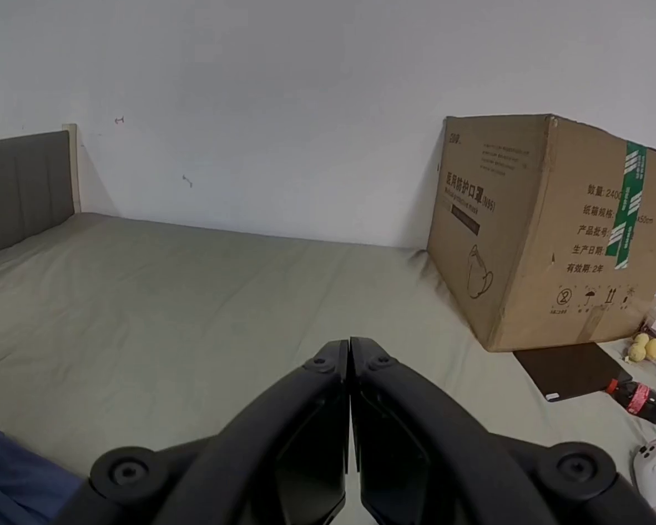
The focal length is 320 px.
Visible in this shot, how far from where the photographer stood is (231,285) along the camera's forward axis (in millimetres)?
798

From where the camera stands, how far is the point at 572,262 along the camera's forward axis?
51.9cm

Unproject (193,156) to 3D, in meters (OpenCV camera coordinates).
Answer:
(-0.508, -0.373, 1.068)

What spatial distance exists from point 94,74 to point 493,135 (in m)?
1.501

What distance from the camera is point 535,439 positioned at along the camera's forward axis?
0.396 meters

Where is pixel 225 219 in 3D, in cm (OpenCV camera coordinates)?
(-39.2, -15.5, 116.1)

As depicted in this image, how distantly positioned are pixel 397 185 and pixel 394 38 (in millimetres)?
526

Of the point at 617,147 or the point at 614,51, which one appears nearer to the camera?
the point at 617,147

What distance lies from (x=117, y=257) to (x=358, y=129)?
0.890 m

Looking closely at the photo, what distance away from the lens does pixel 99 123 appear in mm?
1015

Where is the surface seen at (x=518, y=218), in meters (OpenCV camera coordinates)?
(0.371, -0.074, 0.540)

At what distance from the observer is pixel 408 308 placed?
2.525ft

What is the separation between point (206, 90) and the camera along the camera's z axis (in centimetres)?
96.6

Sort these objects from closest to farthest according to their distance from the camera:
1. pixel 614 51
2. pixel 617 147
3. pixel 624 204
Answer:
pixel 617 147 → pixel 624 204 → pixel 614 51

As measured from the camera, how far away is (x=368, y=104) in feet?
3.172

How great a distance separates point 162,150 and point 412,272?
3.325ft

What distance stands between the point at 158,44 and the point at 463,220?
1.248 m

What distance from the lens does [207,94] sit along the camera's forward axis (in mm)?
971

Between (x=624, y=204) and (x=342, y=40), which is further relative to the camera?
(x=342, y=40)

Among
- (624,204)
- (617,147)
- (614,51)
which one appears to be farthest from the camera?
(614,51)

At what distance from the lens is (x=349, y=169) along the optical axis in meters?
1.063

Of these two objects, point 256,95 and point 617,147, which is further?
point 256,95

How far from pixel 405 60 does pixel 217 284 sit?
92.4cm
